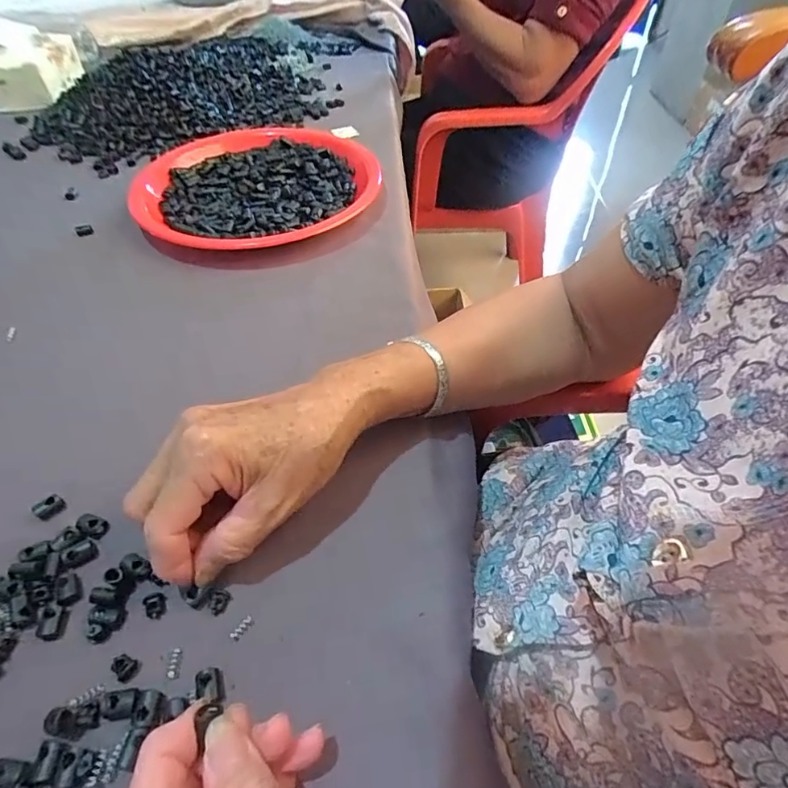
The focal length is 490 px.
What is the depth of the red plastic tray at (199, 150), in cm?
53.8
